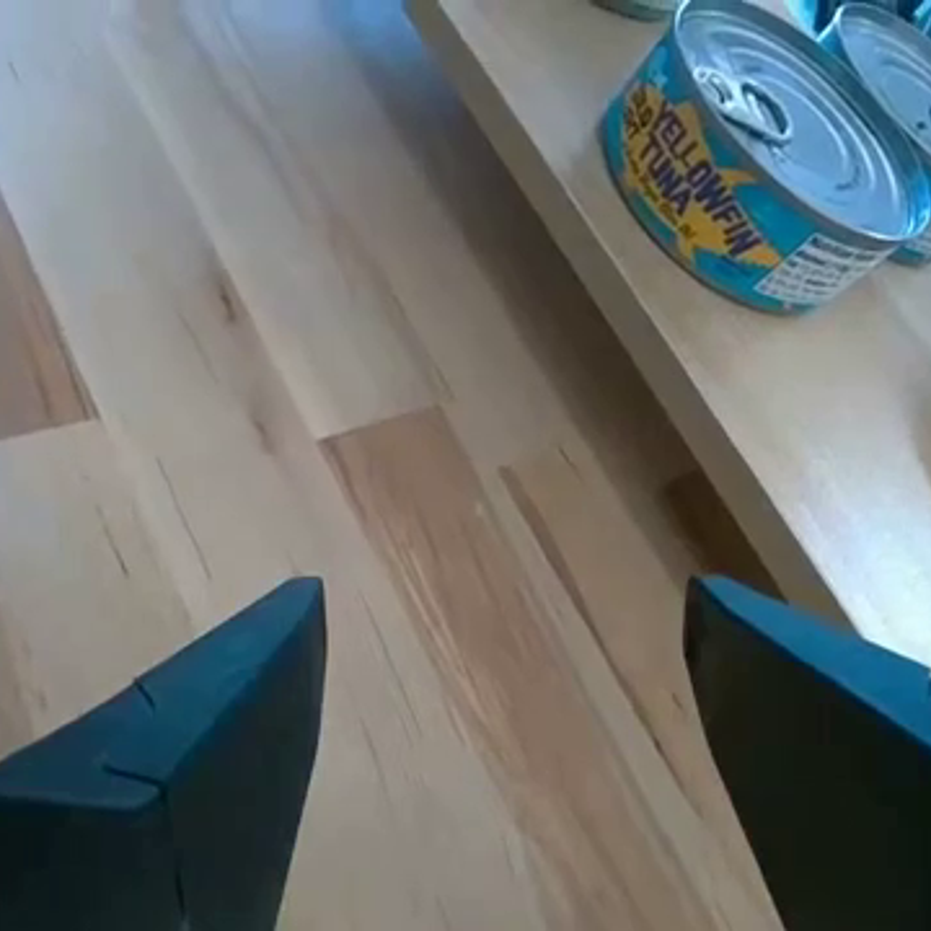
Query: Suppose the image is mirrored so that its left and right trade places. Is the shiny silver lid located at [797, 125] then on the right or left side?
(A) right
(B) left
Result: (B)
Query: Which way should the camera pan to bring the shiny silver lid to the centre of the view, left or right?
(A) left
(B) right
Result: (B)
